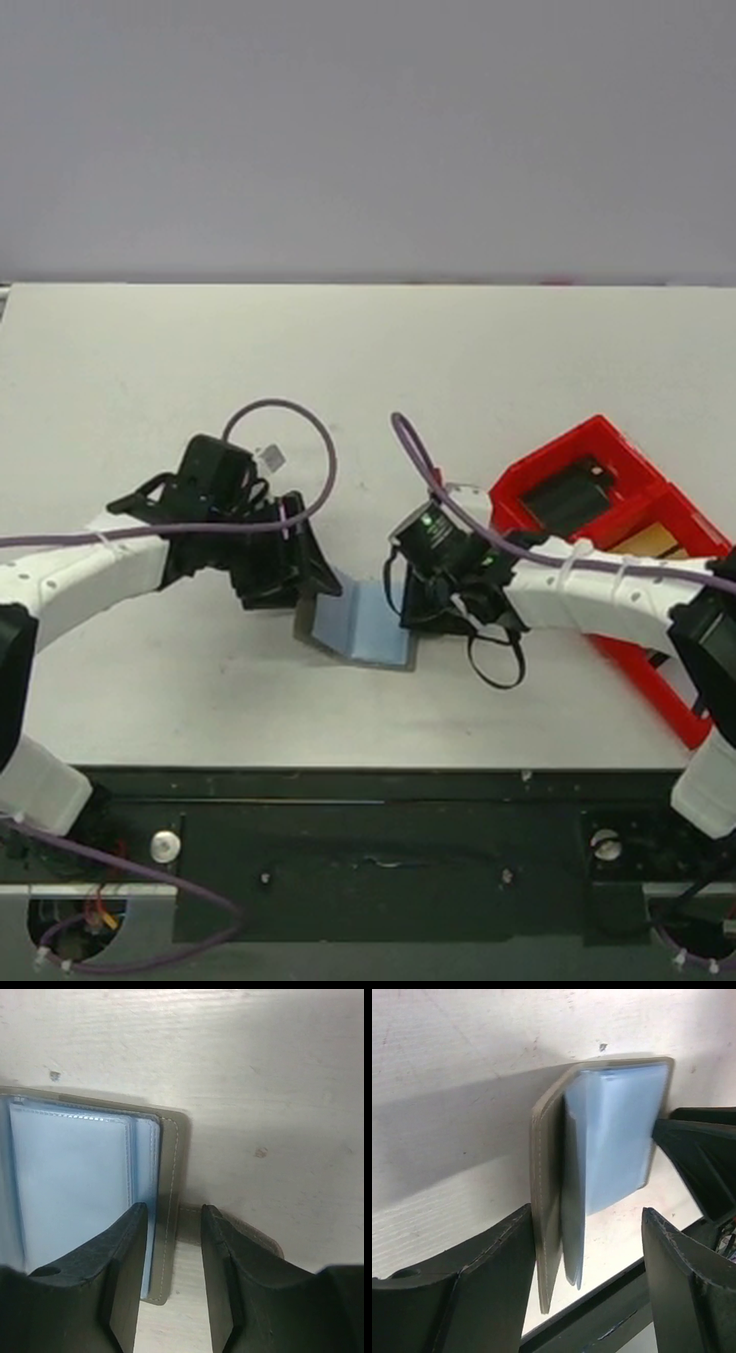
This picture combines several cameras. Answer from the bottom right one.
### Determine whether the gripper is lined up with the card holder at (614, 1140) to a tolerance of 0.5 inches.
no

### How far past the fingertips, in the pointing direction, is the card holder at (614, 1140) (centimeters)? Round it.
roughly 7 centimeters

